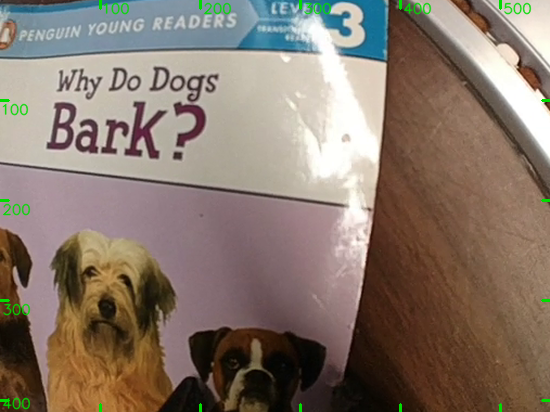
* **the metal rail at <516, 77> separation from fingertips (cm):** 11.2
